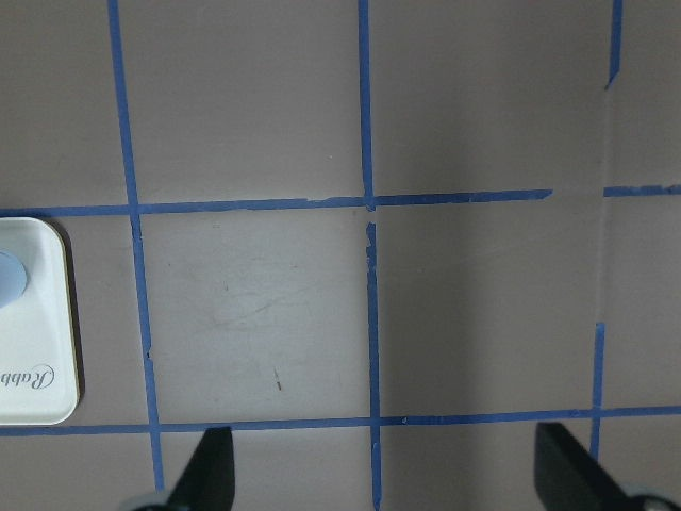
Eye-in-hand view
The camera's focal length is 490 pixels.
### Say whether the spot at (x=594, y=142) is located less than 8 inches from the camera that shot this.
No.

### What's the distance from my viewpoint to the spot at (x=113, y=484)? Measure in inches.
21.7

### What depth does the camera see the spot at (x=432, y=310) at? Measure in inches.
20.5

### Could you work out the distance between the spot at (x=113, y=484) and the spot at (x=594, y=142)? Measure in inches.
24.9

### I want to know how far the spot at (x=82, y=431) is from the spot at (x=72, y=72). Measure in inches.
14.9

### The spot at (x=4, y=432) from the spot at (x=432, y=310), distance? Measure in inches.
19.2

